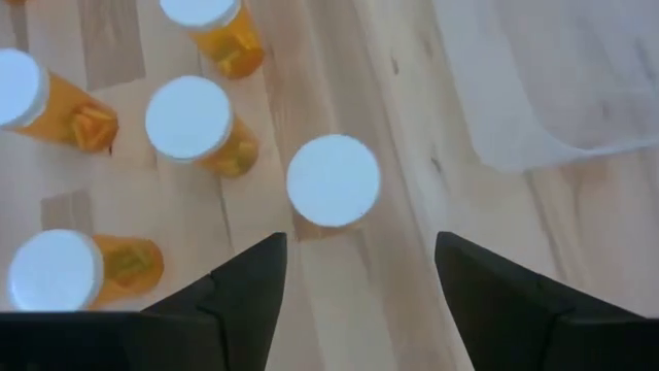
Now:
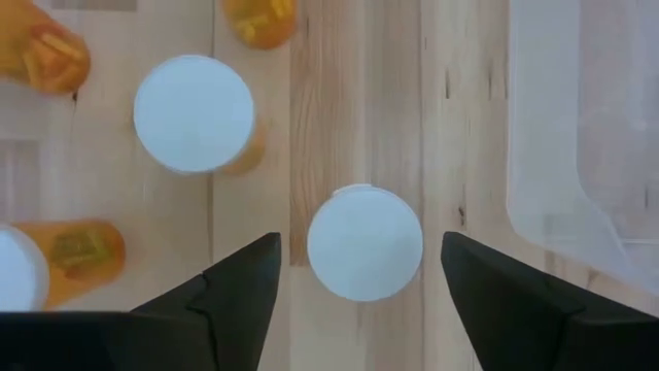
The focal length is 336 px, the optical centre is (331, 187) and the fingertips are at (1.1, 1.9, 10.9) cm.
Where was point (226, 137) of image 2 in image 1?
[210, 127]
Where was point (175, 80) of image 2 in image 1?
[172, 97]
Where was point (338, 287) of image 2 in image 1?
[320, 215]
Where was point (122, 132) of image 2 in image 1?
[147, 166]
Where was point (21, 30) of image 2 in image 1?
[66, 110]
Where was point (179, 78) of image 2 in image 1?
[175, 95]
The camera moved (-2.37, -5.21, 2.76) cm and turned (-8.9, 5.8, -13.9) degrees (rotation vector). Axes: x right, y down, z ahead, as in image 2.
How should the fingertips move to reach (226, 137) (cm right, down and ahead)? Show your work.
In image 1: (210, 127)
Lens distortion: small
With the camera's turn undone = (210, 127) rotated by (8.9, -5.8, 13.9) degrees = (190, 33)
Disparity in y = 33 - 137 = -104 px
Pixels from centre = 33 - 187 = -154 px
Depth = (focal length * move down - pixels from centre * move ahead) / disparity = (336 * (-5.21) - (-154) * 2.76) / (-104) = (-1750.56 - (-425.04)) / (-104) = -1325.52 / (-104) = 12.7 cm
Right of the camera = (x - centre x) * depth / focal length = (226 - 331) * 12.7 / 336 = -4.0 cm
Down from the camera = (y - centre y) * depth / focal length = (137 - 187) * 12.7 / 336 = -1.9 cm
Offset = (right, down, depth) - fingertips = (-4.0, -1.9, 12.7) - (1.1, 1.9, 10.9) = (-5.1, -3.8, 1.8) cm
Between the fingers? no
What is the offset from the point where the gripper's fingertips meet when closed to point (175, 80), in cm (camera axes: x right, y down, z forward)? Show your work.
In image 1: (172, 97)
Lens distortion: small
With the camera's turn undone = (172, 97) rotated by (8.9, -5.8, 13.9) degrees = (153, -14)
Disparity in y = -14 - 80 = -94 px
Pixels from centre = -14 - 187 = -201 px
Depth = (focal length * move down - pixels from centre * move ahead) / disparity = (336 * (-5.21) - (-201) * 2.76) / (-94) = (-1750.56 - (-554.76)) / (-94) = -1195.8 / (-94) = 12.7 cm
Right of the camera = (x - centre x) * depth / focal length = (175 - 331) * 12.7 / 336 = -5.9 cm
Down from the camera = (y - centre y) * depth / focal length = (80 - 187) * 12.7 / 336 = -4.0 cm
Offset = (right, down, depth) - fingertips = (-5.9, -4.0, 12.7) - (1.1, 1.9, 10.9) = (-7.0, -5.9, 1.8) cm
Between the fingers? no
